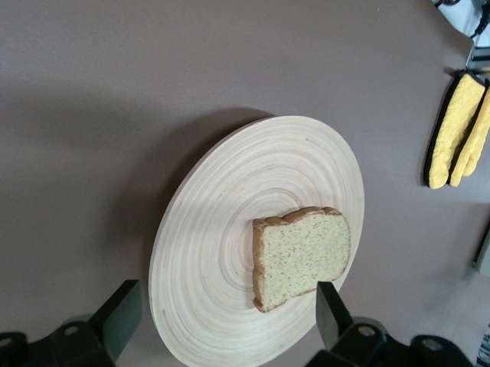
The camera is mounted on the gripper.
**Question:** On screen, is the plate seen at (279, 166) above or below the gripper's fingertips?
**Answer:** Above

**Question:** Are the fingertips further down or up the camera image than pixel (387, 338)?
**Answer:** Up

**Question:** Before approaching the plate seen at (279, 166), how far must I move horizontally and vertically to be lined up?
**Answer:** 4.6 centimetres to the right and 7.0 centimetres up

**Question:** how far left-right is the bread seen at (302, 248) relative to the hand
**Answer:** 7.8 centimetres to the right

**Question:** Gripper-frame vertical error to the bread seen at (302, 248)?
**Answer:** 3.4 centimetres down

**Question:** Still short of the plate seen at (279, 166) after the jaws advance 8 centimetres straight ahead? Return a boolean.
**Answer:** True

